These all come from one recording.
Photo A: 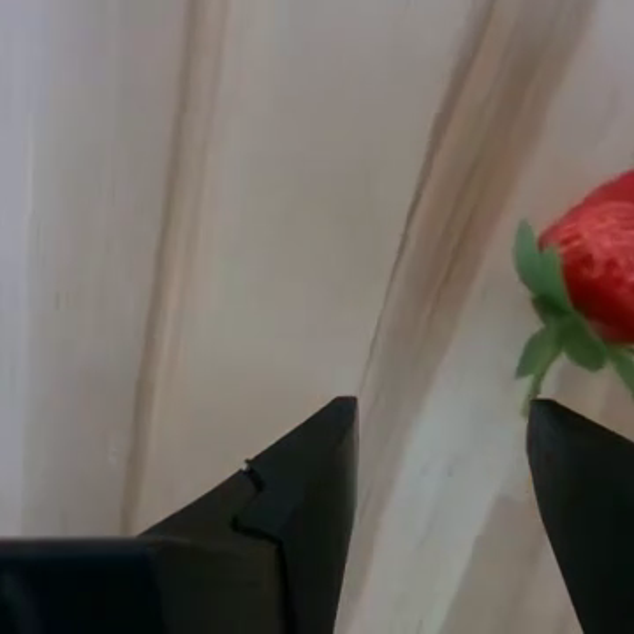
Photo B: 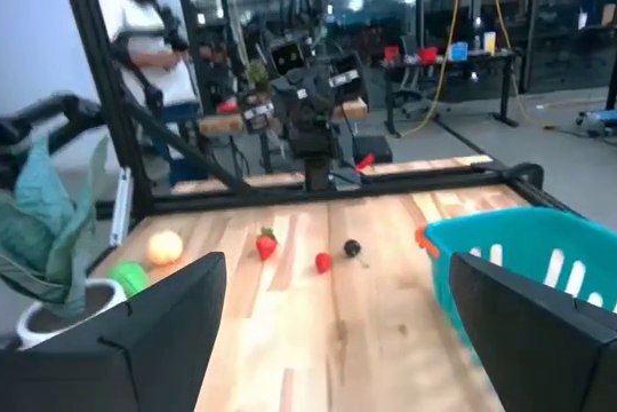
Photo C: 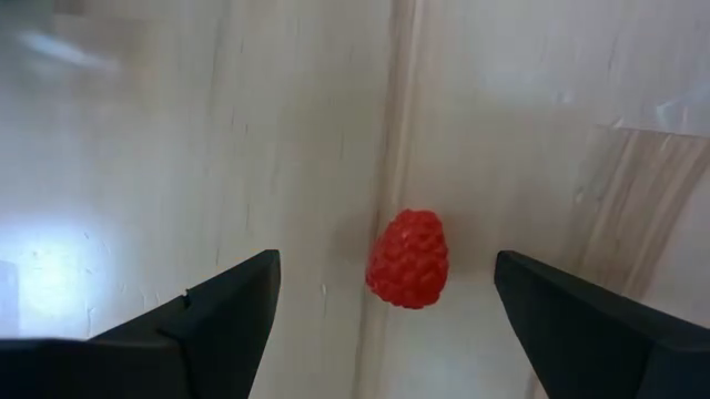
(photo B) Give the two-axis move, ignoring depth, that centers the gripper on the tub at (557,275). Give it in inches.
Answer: Approximately 10.2 inches right and 6.4 inches down.
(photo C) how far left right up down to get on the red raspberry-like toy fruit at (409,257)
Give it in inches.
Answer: 0.2 inches right and 0.3 inches up to line up with the red raspberry-like toy fruit at (409,257).
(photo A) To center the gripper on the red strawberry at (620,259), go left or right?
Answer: That's right.
